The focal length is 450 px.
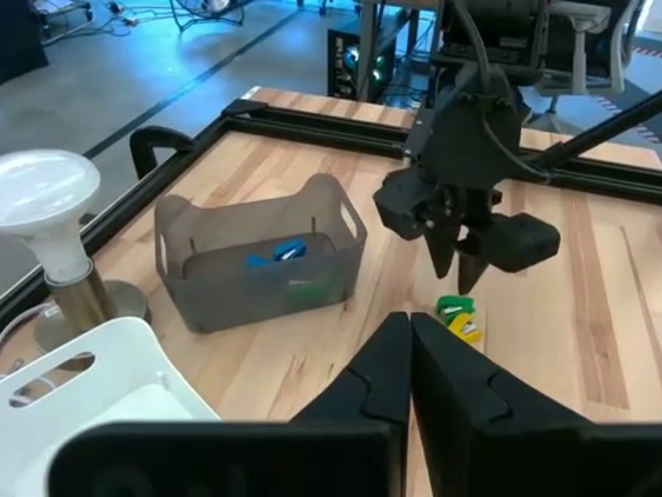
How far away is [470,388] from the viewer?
6.6 centimetres

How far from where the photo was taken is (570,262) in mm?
528

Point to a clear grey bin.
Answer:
(257, 256)

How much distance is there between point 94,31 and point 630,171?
4.363 meters

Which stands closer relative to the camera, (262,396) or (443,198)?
(443,198)

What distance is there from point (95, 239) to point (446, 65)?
0.437 m

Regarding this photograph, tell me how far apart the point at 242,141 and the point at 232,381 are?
45.2 centimetres

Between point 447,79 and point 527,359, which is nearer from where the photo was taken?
point 447,79

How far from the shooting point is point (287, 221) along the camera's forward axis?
54.3 cm

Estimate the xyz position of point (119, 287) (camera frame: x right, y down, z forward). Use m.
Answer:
(-0.214, 0.040, 0.472)

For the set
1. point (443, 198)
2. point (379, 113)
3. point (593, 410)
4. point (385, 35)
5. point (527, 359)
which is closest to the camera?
point (443, 198)

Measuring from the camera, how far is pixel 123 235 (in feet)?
1.856

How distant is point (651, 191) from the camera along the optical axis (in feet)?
2.040

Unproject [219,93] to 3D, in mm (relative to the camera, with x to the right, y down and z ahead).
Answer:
(-719, -1014, 2996)

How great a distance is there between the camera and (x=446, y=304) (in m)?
0.446

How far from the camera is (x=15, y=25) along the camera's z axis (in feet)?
10.033

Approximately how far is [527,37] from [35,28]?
3804 millimetres

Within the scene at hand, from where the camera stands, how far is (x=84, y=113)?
2.767 meters
